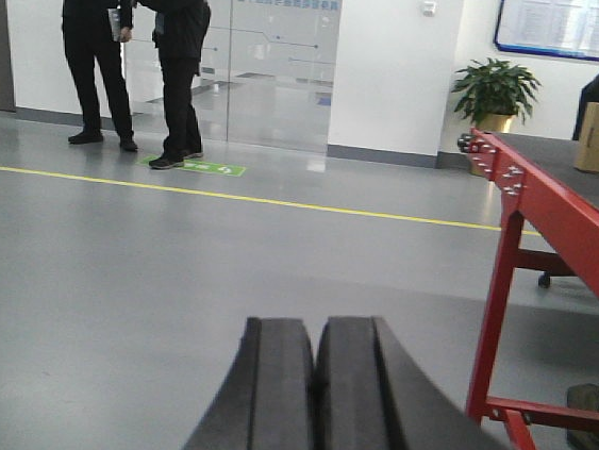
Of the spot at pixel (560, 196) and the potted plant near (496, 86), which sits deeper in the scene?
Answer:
potted plant near (496, 86)
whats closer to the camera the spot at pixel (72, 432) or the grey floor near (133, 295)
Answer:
spot at pixel (72, 432)
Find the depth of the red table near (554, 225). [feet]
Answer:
3
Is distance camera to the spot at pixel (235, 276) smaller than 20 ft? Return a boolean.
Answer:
True
